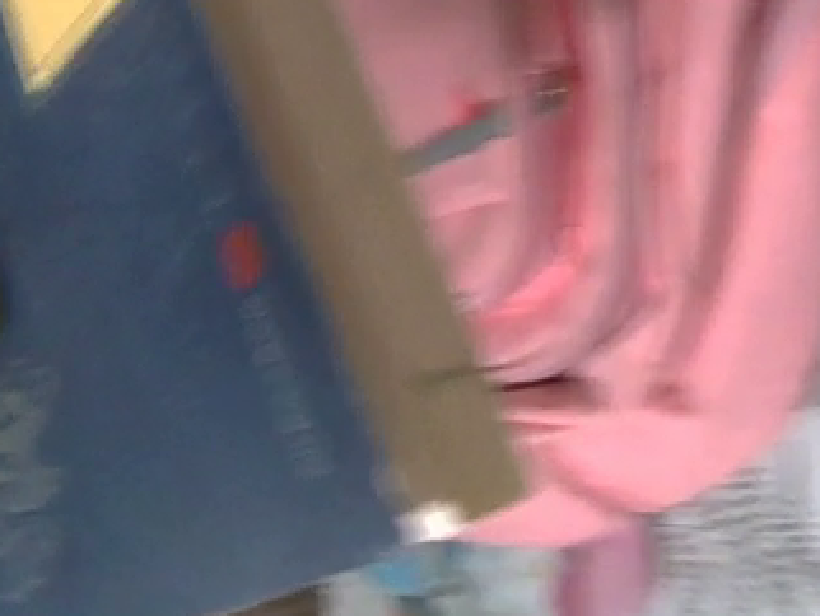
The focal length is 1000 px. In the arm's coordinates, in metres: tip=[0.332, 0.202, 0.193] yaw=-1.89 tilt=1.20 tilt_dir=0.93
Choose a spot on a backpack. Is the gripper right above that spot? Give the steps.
Backpack: at (660, 34)
Going straight down, the gripper lands: right of the image
Error right in the image ≈ -0.128 m
Error up in the image ≈ 0.050 m
Image right, in the arm's axes = (cos(yaw), sin(yaw)) = (cos(-1.89), sin(-1.89)) = (-0.314, -0.949)
Image up, in the arm's axes = (-sin(yaw), cos(yaw)) = (0.949, -0.314)
Move = error right × image right + error up × image up = -0.128 × (-0.314, -0.949) + 0.050 × (0.949, -0.314) = (0.088, 0.106) m
New position = tip + move = (0.332, 0.202) + (0.088, 0.106) = (0.420, 0.308) m
Distance to move = √(0.088² + 0.106²) = 0.138 m
Lined up (within 0.02 m)? 0.138 ≥ 0.02, so no
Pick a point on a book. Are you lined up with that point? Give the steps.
Book: at (52, 238)
Going straight down, the gripper lands: right of the image
Error right in the image ≈ -0.070 m
Error up in the image ≈ 0.022 m
Image right, in the arm's axes = (cos(yaw), sin(yaw)) = (cos(-1.89), sin(-1.89)) = (-0.314, -0.949)
Image up, in the arm's axes = (-sin(yaw), cos(yaw)) = (0.949, -0.314)
Move = error right × image right + error up × image up = -0.070 × (-0.314, -0.949) + 0.022 × (0.949, -0.314) = (0.043, 0.060) m
New position = tip + move = (0.332, 0.202) + (0.043, 0.060) = (0.375, 0.262) m
Distance to move = √(0.043² + 0.060²) = 0.074 m
Lined up (within 0.02 m)? 0.074 ≥ 0.02, so no
